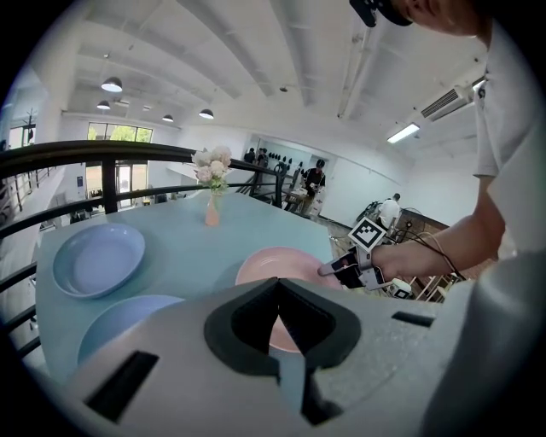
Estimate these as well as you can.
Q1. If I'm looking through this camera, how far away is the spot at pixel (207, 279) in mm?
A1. 260 mm, roughly.

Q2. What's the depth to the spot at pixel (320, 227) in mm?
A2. Estimated at 889 mm.

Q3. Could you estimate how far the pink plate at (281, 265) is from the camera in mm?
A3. The depth is 340 mm.

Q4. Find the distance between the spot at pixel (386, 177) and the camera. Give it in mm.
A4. Depth: 3349 mm.

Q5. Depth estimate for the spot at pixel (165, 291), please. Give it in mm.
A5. Looks like 189 mm.

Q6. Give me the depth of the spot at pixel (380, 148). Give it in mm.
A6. 3167 mm.

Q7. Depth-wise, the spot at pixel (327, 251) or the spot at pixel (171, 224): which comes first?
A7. It looks like the spot at pixel (171, 224) is nearer.

